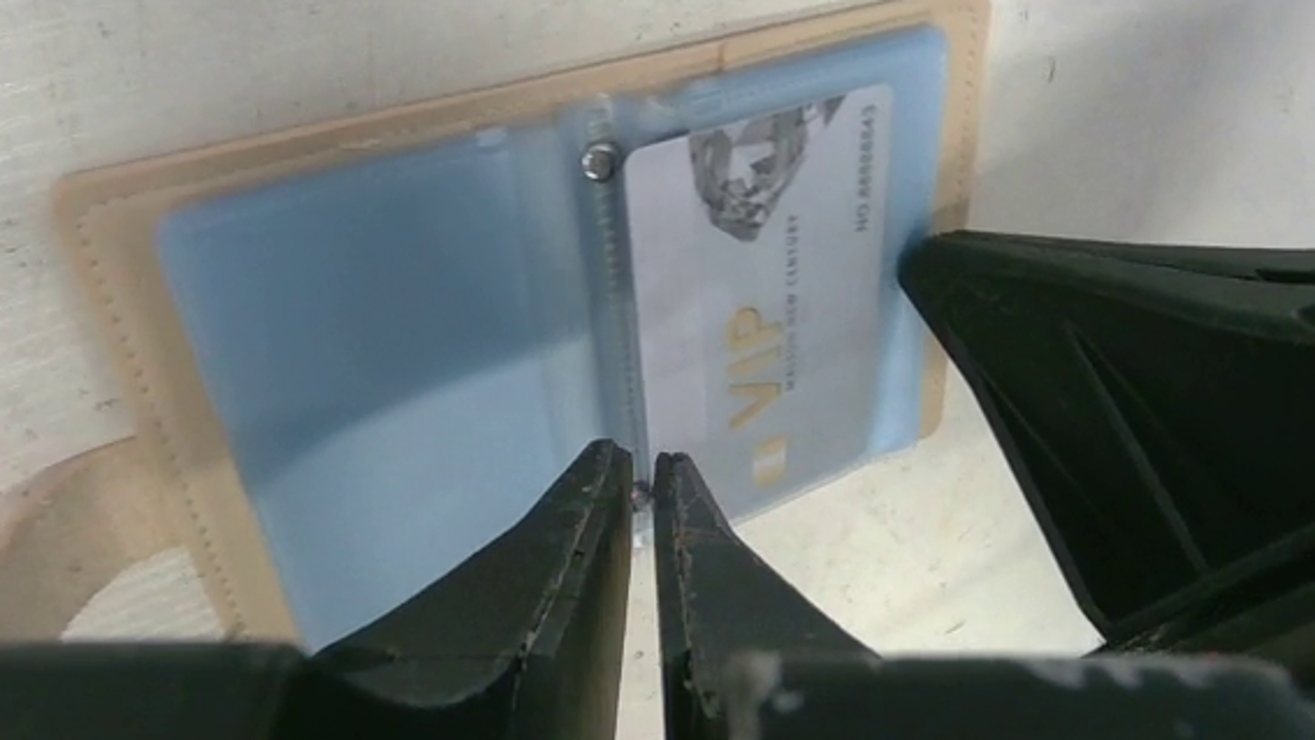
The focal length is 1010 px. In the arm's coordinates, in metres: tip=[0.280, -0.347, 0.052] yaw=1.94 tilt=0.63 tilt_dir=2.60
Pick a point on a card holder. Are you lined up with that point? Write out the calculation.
Card holder: pixel (381, 314)
Spot straight below the gripper: (544, 363)
Gap right in the image: about -0.026 m
Gap up in the image: about 0.015 m
Image right, in the arm's axes = (cos(yaw), sin(yaw)) = (cos(1.94), sin(1.94)) = (-0.361, 0.933)
Image up, in the arm's axes = (-sin(yaw), cos(yaw)) = (-0.933, -0.361)
Move = gap right * image right + gap up * image up = -0.026 * (-0.361, 0.933) + 0.015 * (-0.933, -0.361) = (-0.005, -0.030) m
New position = tip + move = (0.280, -0.347) + (-0.005, -0.030) = (0.275, -0.377) m
Length of the move = sqrt((-0.005)^2 + (-0.030)^2) = 0.030 m
Lined up (within 0.02 m)? 0.030 >= 0.02, so no
